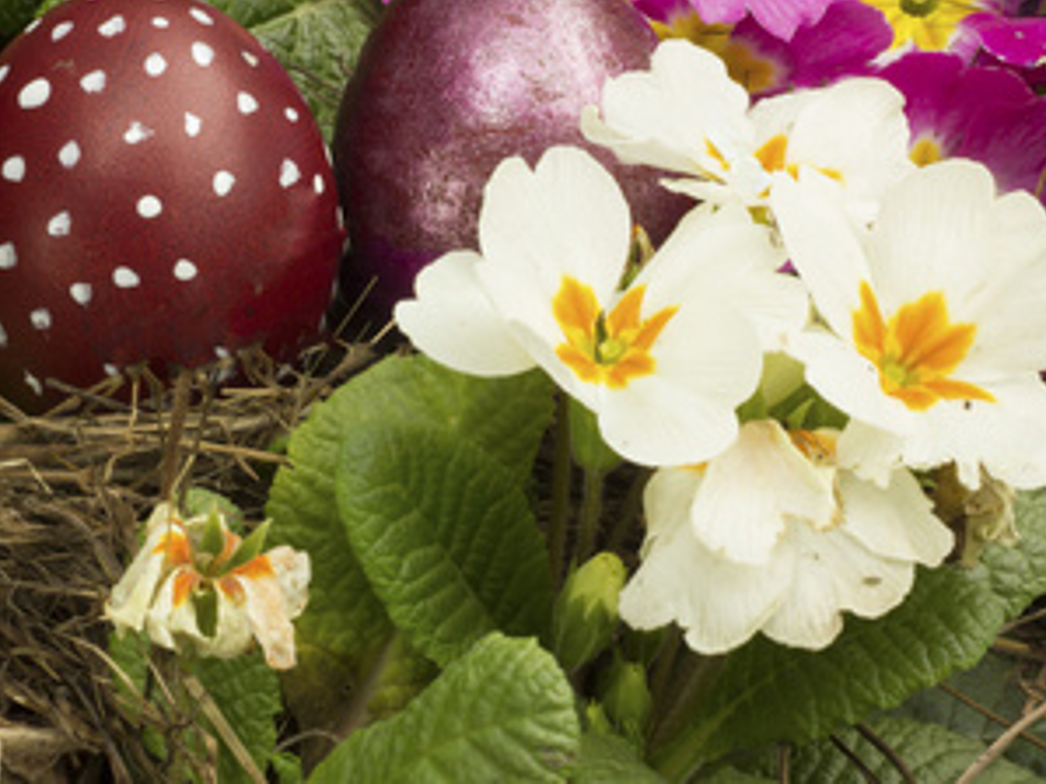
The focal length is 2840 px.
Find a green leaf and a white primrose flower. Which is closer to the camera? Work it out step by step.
Green leaf: pixel (313, 523), depth ≈ 30.6 cm
White primrose flower: pixel (606, 316), depth ≈ 27.5 cm
Compare the depths: 27.5 < 30.6
Closer to the camera: white primrose flower
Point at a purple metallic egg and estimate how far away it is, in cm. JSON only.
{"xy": [477, 103], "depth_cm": 33.8}
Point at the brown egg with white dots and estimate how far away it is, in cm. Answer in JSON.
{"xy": [131, 201], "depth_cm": 32.1}
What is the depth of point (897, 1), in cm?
37.2
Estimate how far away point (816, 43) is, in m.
0.363
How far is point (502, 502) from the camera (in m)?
0.301
